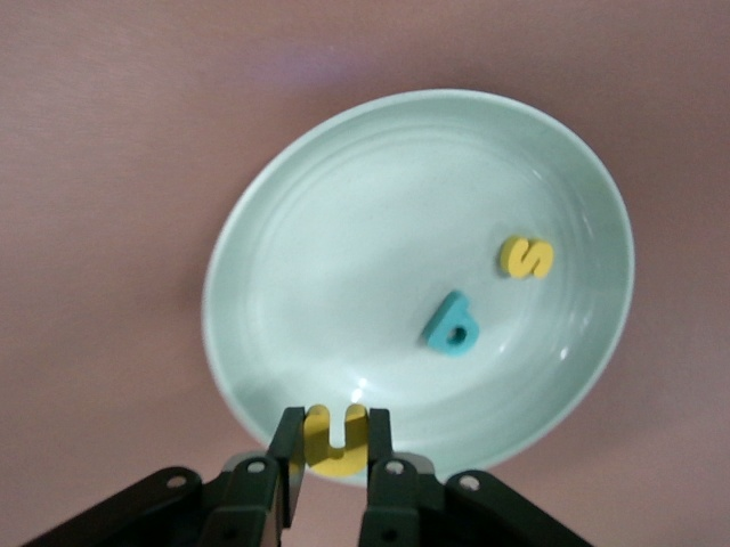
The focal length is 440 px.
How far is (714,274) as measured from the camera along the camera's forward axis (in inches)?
9.62

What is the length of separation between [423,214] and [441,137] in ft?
0.12

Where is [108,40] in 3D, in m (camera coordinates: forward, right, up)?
(0.165, -0.098, 0.089)

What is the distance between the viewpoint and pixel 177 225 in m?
0.20

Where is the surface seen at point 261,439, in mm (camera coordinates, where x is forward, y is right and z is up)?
(209, -50, -78)

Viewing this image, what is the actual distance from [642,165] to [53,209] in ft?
0.89

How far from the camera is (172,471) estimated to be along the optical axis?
0.373 feet

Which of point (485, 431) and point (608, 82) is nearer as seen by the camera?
point (608, 82)

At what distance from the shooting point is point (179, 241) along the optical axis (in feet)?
0.65

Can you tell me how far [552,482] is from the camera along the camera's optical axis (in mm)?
292

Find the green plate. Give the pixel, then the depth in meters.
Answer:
(342, 228), 0.203 meters

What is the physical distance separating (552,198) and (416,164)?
0.220ft

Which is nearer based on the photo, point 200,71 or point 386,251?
point 200,71

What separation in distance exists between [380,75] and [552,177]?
0.292ft

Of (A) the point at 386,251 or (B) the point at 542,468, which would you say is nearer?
(A) the point at 386,251

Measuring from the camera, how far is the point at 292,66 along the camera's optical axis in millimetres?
177

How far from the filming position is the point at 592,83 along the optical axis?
7.69 inches

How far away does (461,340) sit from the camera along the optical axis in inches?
9.08
